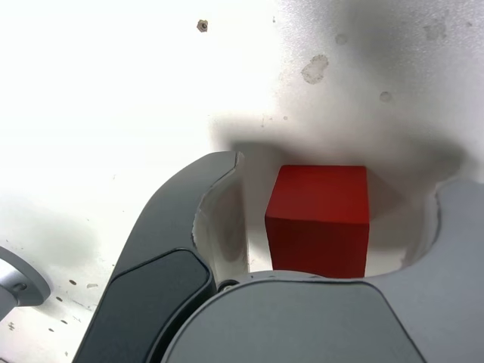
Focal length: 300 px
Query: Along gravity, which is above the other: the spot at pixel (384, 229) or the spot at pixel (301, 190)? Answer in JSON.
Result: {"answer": "spot at pixel (301, 190)"}
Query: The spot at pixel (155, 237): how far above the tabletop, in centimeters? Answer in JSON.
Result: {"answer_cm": 8.3}
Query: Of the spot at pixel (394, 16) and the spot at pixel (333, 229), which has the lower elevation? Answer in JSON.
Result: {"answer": "spot at pixel (394, 16)"}
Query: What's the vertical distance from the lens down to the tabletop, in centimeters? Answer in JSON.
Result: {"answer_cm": 12.9}
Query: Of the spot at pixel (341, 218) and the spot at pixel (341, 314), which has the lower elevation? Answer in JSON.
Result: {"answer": "spot at pixel (341, 218)"}
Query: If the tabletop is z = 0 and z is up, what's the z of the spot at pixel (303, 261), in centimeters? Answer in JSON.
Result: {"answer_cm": 4.4}
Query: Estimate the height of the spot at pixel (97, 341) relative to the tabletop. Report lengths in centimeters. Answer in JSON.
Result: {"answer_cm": 11.1}
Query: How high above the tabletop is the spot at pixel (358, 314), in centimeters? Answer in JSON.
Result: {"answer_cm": 9.6}
